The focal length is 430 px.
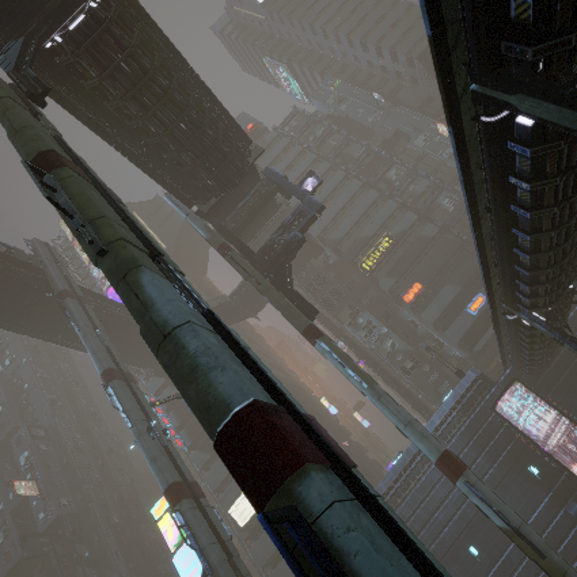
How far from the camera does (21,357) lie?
7734 centimetres

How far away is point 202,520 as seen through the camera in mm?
23384

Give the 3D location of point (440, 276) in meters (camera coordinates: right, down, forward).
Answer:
(16.15, -1.44, 44.61)

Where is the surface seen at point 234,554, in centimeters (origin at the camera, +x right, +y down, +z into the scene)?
(-248, 1276, 2295)

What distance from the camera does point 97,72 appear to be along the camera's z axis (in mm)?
18622

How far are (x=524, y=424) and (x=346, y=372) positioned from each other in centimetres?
1513

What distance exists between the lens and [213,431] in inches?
238

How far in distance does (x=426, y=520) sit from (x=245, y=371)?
2799 centimetres

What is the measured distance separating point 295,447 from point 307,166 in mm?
55913

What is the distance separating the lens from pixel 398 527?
5.53 meters

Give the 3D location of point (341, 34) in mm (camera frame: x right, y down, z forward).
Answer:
(8263, -39351, 62893)

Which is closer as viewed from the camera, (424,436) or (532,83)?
(532,83)

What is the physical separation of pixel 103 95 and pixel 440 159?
4350 cm

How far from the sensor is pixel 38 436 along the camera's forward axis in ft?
217

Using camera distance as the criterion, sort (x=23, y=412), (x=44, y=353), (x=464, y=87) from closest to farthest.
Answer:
(x=464, y=87)
(x=23, y=412)
(x=44, y=353)

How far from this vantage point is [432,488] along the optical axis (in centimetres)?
2980

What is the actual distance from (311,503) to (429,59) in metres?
62.7

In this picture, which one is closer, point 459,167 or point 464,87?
point 464,87

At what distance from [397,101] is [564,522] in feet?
179

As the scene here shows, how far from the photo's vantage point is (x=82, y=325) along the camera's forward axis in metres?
32.0

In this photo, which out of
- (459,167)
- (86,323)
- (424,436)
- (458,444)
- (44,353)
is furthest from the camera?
(44,353)

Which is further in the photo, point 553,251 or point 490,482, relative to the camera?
point 490,482

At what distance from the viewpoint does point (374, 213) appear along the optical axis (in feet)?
167
